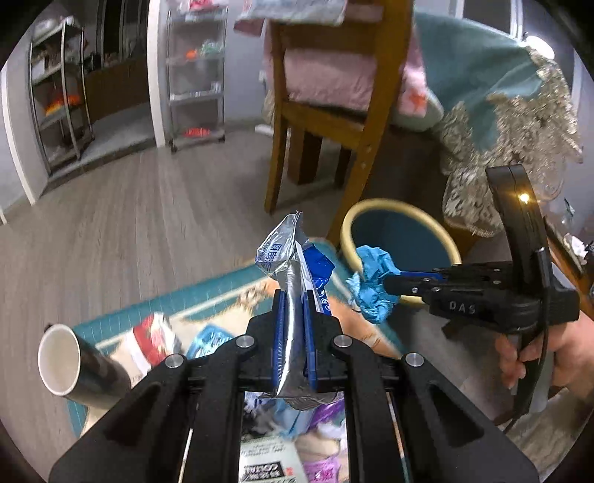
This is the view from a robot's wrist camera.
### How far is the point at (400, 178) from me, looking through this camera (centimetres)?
89 centimetres

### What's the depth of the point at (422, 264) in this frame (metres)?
0.49 metres

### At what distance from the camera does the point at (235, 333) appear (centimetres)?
28 centimetres

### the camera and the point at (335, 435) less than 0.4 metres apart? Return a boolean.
true

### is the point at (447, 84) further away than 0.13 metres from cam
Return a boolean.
true

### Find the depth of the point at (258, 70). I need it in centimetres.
122 centimetres

